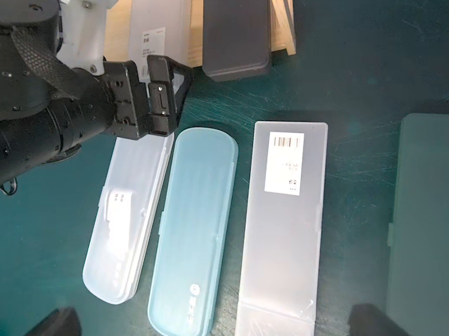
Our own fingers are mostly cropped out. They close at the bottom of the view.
[request] How far away does the dark green case at column 448, row 218 sit from the point where this was shot?
[reply] 233 mm
[request] Still short of the frosted barcode case at column 281, row 244 after the jaws advance 100 mm straight ahead?
[reply] Yes
[request] Find the left/right offset of the dark green case at column 448, row 218 relative to the tips of the gripper.
[reply] Right: 191 mm
[request] what sideways move puts the gripper in line with the frosted barcode case at column 281, row 244?
[reply] Right: 69 mm
